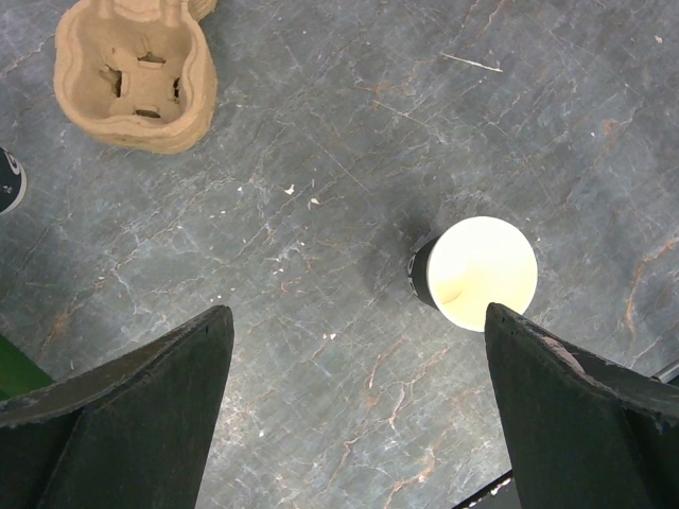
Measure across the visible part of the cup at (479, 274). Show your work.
Physical size ≈ 9.1 cm
Edges: (430, 306), (528, 243)
Size in the image = √((528 − 430)² + (306 − 243)²) = 117 px
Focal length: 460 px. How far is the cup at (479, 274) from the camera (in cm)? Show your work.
Distance from the camera = focal length × physical size ÷ size in the image = 460 × 9.1 ÷ 117 = 35.8 cm
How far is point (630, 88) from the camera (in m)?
0.507
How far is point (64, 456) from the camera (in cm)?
6.5
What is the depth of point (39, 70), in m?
0.398
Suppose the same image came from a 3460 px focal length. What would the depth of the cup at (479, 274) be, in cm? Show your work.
Distance from the camera = focal length × physical size ÷ size in the image = 3460 × 9.1 ÷ 117 = 269.1 cm
